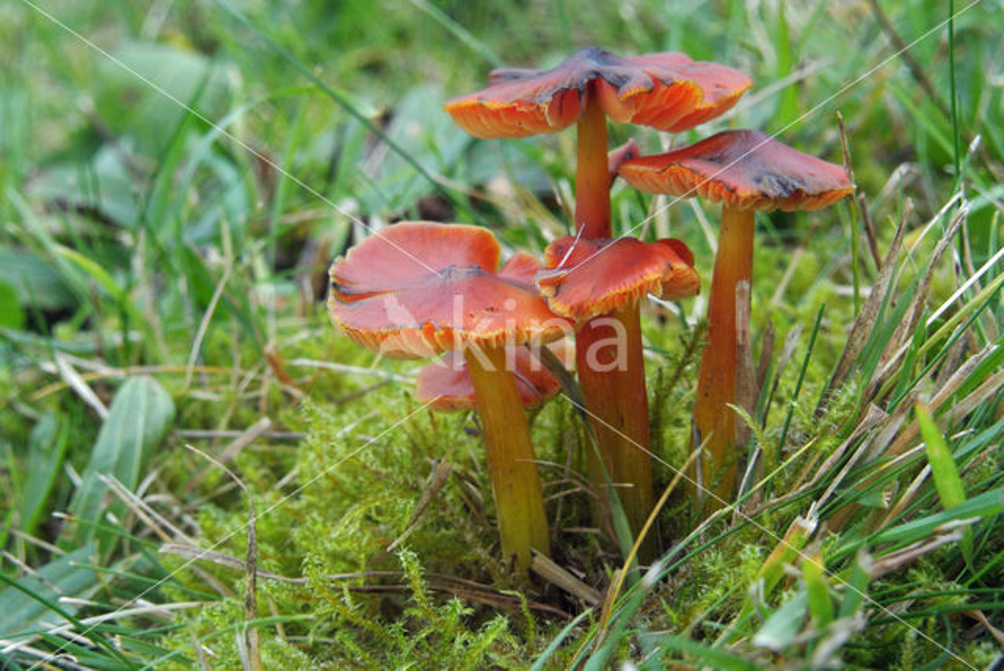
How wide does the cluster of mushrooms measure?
3.1 inches.

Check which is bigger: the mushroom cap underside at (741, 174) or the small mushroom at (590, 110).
The small mushroom.

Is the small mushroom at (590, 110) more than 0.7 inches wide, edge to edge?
Yes.

